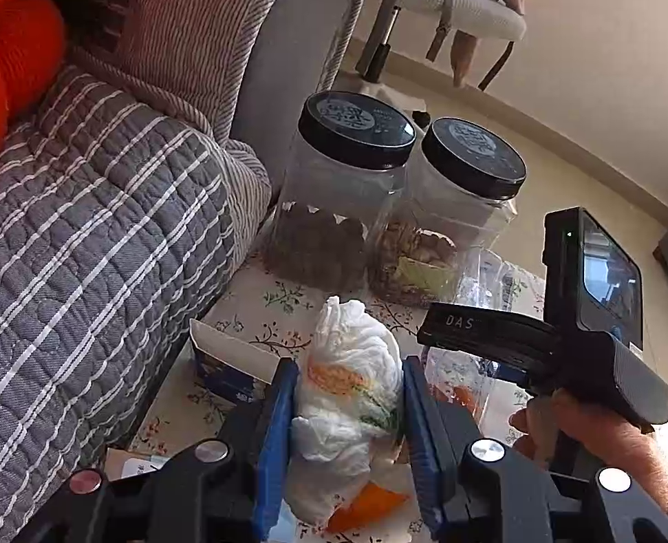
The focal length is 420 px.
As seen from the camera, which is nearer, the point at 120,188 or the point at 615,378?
the point at 615,378

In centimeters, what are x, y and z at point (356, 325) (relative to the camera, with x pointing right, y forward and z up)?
(0.6, 12.1, -1.5)

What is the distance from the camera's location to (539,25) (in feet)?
4.283

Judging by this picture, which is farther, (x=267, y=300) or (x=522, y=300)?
(x=522, y=300)

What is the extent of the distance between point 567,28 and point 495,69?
0.727 metres

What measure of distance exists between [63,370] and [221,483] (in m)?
0.153

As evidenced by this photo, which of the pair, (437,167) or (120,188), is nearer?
(120,188)

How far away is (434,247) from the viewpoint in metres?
0.370

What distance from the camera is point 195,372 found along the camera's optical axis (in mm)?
301

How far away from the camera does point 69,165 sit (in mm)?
224

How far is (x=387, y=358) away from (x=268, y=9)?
22.9 centimetres

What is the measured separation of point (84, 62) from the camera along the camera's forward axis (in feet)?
0.880

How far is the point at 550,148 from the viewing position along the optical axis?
62.60 inches

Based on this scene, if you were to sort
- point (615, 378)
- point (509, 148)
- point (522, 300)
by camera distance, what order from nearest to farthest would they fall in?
1. point (615, 378)
2. point (509, 148)
3. point (522, 300)

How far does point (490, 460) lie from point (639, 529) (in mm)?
33

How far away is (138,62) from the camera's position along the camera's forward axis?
267 millimetres

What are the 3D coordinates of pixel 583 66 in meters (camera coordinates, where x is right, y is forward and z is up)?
(0.991, 1.335, 0.821)

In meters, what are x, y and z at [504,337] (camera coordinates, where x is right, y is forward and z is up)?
(0.086, 0.200, -0.034)

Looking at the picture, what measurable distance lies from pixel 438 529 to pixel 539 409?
0.531ft

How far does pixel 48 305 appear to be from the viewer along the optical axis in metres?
0.179

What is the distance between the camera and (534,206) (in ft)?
3.922

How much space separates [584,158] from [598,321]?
1.755 metres

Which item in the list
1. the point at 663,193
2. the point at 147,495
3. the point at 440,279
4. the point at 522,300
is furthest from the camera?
the point at 663,193
